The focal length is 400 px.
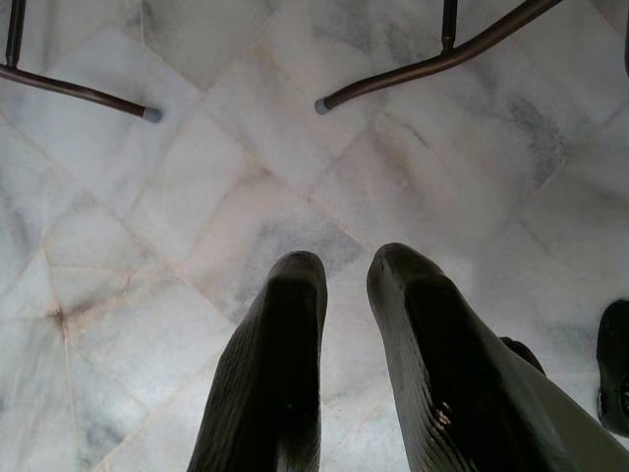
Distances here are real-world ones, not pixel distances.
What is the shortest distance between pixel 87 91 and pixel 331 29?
0.44 metres

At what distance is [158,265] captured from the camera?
0.71 metres

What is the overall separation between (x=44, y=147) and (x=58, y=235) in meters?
0.19

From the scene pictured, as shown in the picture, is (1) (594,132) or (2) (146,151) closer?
(1) (594,132)

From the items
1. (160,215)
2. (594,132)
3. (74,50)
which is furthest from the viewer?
(74,50)

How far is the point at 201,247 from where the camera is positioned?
27.64 inches

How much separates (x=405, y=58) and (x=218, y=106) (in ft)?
1.10

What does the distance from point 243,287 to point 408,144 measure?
36.9cm

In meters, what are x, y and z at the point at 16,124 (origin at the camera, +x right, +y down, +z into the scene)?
(-0.629, -0.232, 0.815)

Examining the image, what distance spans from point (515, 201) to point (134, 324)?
685mm

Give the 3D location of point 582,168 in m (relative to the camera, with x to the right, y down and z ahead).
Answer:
(0.409, -0.105, 0.616)

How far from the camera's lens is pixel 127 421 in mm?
706

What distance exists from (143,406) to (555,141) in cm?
82.5

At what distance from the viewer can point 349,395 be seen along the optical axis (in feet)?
2.10

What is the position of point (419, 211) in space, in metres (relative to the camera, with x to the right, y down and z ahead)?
(0.162, -0.039, 0.647)

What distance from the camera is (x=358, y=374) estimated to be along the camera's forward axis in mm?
641

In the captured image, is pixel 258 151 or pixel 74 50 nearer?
pixel 258 151

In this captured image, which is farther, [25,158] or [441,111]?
[25,158]

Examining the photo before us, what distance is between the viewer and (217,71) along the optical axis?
0.72 m

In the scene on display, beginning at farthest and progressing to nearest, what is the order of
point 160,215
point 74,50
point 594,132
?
point 74,50, point 160,215, point 594,132

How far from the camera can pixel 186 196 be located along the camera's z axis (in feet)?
2.34

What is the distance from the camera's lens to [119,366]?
71.4 cm

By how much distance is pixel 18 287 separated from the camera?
29.98 inches
